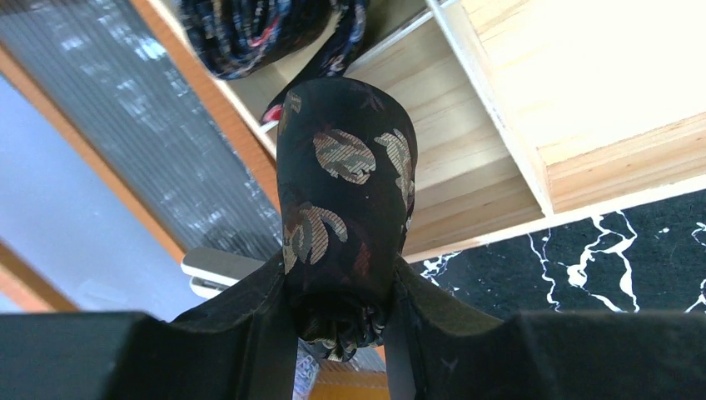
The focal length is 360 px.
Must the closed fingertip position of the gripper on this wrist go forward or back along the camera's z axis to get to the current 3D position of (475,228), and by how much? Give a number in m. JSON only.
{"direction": "forward", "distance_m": 0.048}

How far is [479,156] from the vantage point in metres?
0.211

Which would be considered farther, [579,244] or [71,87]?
[71,87]

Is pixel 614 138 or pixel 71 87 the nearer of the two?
pixel 614 138

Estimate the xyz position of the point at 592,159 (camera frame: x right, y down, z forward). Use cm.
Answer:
(12.6, -2.2, 18.3)

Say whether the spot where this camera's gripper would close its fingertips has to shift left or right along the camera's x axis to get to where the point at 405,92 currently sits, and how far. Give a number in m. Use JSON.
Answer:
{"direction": "right", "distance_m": 0.036}

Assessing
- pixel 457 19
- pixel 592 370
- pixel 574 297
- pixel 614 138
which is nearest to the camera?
pixel 592 370

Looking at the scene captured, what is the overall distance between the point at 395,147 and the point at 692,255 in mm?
210

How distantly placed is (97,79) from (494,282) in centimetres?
34.1

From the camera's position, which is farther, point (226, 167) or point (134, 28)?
point (226, 167)

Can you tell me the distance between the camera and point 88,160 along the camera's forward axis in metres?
0.321

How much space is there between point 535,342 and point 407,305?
0.050 metres

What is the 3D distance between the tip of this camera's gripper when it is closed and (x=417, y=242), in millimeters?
87

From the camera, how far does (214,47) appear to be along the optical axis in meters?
0.166

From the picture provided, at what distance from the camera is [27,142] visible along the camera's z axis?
305 millimetres

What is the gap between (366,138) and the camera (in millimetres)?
116

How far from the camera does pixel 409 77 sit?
198mm

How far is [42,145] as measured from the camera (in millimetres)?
318

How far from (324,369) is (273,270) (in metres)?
0.353

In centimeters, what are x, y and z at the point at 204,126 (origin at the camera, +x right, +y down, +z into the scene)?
(-10.7, -5.8, 27.0)

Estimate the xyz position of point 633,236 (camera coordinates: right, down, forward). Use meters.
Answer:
(0.172, 0.020, 0.213)

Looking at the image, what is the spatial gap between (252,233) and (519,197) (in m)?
0.226

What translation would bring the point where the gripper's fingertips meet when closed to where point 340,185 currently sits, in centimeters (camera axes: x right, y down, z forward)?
(0.1, -2.3, -4.1)

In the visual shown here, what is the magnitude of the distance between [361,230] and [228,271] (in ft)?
0.798

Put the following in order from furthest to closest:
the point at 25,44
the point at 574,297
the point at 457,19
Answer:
the point at 25,44 > the point at 574,297 > the point at 457,19

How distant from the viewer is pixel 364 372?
38.4 cm

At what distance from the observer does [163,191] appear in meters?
0.328
